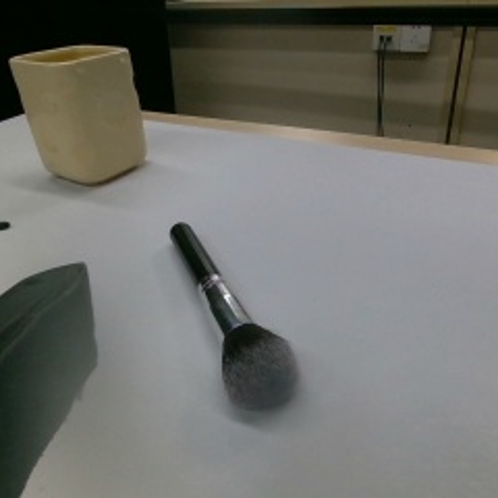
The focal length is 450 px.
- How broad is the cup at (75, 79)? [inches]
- 3.8 inches
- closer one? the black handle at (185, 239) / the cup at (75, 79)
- the black handle
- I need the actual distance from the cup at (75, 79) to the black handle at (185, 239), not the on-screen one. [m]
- 0.181 metres
